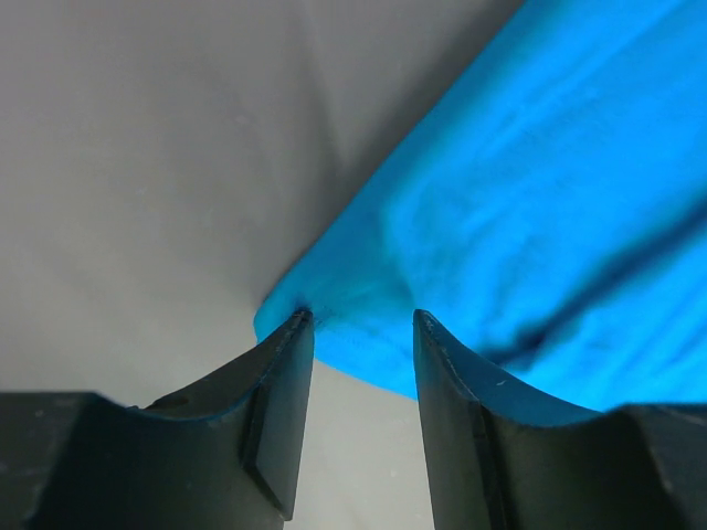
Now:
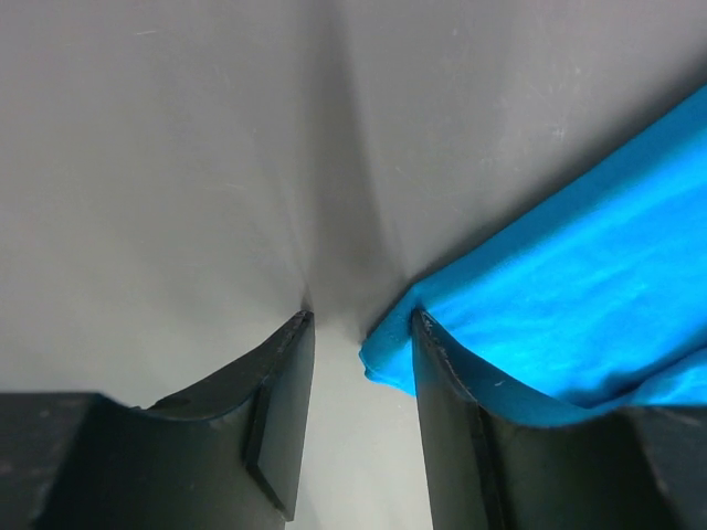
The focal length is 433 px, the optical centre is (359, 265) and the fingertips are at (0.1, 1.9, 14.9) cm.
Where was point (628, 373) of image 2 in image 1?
[534, 325]
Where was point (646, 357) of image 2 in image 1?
[546, 304]
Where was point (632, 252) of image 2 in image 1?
[507, 184]
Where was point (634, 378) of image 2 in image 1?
[541, 329]
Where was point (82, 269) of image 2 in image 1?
out of view
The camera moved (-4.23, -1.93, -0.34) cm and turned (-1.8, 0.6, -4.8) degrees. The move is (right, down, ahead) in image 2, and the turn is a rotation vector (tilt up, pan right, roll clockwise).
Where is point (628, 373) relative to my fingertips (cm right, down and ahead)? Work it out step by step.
Same point in image 1: (534, 325)
Lens distortion: small
Without the rotation = (534, 325) rotated by (1.8, -0.6, 4.8) degrees = (523, 325)
Parallax in x = 523 - 628 = -105 px
Pixels from centre = 523 - 359 = 164 px
Depth = (focal length × move right - pixels from centre × move ahead) / parallax = (433 × (-4.23) - 164 × (-0.34)) / (-105) = (-1831.59 - (-55.76)) / (-105) = -1775.83 / (-105) = 16.9 cm
Right of the camera = (x - centre x) × depth / focal length = (628 - 359) × 16.9 / 433 = 10.5 cm
Down from the camera = (y - centre y) × depth / focal length = (373 - 265) × 16.9 / 433 = 4.2 cm
Offset = (right, down, depth) - fingertips = (10.5, 4.2, 16.9) - (0.1, 1.9, 14.9) = (10.4, 2.3, 2.0) cm
Is that point where the fingertips would close? no
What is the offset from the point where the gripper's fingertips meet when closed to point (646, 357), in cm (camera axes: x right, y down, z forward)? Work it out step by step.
Same point in image 1: (546, 304)
Lens distortion: small
Without the rotation = (546, 304) rotated by (1.8, -0.6, 4.8) degrees = (537, 305)
Parallax in x = 537 - 646 = -109 px
Pixels from centre = 537 - 359 = 178 px
Depth = (focal length × move right - pixels from centre × move ahead) / parallax = (433 × (-4.23) - 178 × (-0.34)) / (-109) = (-1831.59 - (-60.52)) / (-109) = -1771.07 / (-109) = 16.2 cm
Right of the camera ≈ 10.9 cm
Down from the camera ≈ 3.5 cm
Offset = (right, down, depth) - fingertips = (10.9, 3.5, 16.2) - (0.1, 1.9, 14.9) = (10.8, 1.6, 1.3) cm
Is that point where the fingertips would close? no
